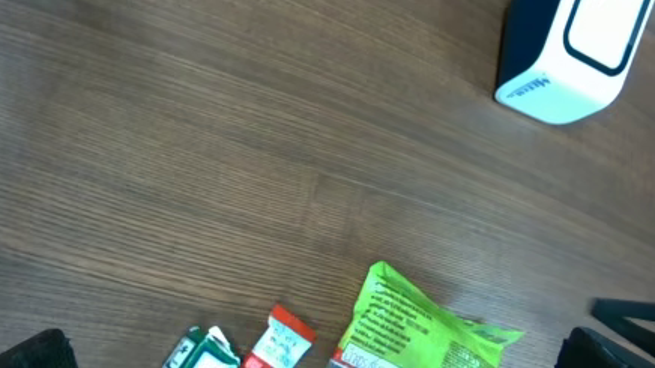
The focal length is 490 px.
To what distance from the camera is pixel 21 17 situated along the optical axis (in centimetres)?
26.1

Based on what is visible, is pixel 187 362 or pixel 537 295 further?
pixel 537 295

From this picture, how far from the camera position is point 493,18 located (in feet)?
1.38

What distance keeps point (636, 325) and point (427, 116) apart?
19.4 cm

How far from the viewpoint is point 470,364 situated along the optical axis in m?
0.34

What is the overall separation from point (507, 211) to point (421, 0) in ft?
0.60

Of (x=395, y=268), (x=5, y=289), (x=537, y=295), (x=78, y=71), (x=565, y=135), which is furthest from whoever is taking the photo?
(x=565, y=135)

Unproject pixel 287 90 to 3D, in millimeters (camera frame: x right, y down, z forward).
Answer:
(-27, -62, 326)

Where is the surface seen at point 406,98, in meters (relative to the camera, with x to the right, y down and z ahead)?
(0.059, -0.065, 0.369)

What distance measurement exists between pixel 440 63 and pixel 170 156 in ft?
0.73

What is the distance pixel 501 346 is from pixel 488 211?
104mm

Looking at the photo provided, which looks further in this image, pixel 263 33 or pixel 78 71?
pixel 263 33

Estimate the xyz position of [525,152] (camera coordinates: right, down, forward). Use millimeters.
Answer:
(168, -27, 418)

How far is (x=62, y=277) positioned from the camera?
254mm

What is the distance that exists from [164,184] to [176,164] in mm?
14

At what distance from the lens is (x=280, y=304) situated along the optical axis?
30.5 centimetres

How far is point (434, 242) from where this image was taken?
1.195 feet

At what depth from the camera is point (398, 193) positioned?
0.36 metres

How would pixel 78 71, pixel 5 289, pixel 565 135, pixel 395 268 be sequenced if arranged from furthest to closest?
pixel 565 135 > pixel 395 268 > pixel 78 71 > pixel 5 289

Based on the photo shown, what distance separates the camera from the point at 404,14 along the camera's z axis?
0.38 meters

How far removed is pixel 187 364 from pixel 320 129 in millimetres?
169

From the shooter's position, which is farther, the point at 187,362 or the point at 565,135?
the point at 565,135

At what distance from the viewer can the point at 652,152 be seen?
501mm
